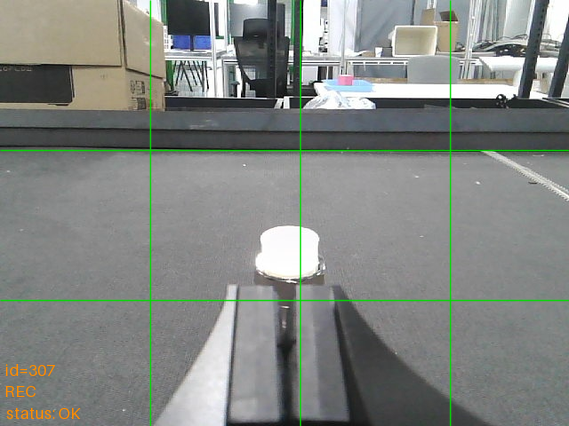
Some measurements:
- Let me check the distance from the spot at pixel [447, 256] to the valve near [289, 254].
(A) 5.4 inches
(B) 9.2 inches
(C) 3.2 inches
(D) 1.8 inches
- (B)
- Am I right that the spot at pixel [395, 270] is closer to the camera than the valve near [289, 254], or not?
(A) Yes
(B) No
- (B)
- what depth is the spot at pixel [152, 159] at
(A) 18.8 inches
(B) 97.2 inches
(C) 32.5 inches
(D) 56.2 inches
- (C)
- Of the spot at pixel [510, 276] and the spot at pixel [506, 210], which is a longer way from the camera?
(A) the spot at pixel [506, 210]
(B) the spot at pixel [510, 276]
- (A)
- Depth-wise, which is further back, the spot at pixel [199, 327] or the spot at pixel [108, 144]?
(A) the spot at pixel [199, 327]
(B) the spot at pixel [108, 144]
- (B)
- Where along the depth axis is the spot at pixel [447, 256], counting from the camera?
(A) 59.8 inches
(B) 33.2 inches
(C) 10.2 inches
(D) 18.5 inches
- (D)
